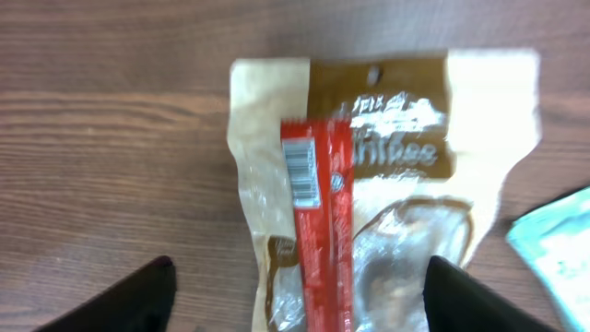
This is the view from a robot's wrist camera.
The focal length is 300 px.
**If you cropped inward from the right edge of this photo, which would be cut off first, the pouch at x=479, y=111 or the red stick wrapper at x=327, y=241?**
the pouch

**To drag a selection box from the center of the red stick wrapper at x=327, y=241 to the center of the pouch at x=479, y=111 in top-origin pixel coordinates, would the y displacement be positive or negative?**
negative

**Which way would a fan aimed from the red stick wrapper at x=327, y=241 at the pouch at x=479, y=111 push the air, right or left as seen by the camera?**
right

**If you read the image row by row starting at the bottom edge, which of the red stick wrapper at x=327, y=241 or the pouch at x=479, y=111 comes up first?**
the red stick wrapper

